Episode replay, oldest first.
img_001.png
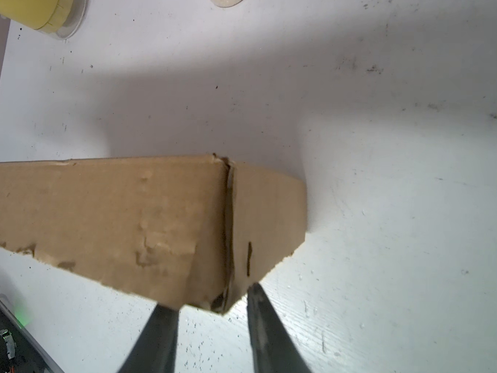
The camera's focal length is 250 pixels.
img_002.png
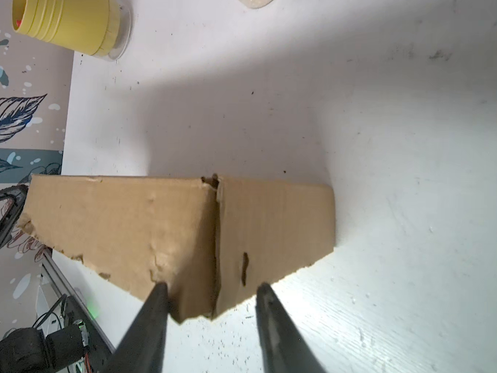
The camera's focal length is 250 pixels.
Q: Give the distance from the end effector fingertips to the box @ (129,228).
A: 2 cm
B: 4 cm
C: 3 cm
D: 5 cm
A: D
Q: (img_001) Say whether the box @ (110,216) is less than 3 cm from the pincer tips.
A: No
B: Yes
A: A
